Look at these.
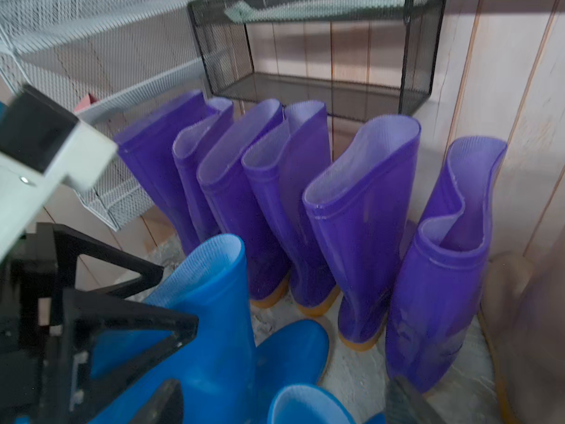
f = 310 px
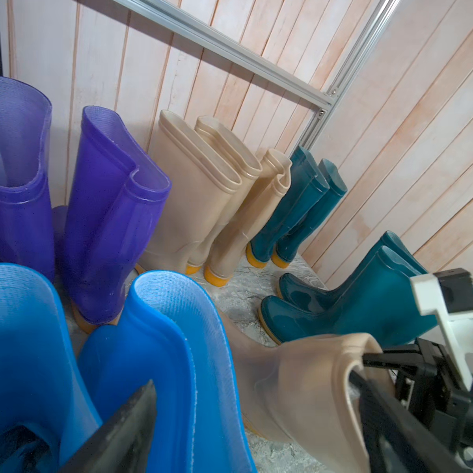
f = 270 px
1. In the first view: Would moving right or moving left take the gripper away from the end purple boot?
Left
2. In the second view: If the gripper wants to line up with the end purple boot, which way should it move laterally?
Left
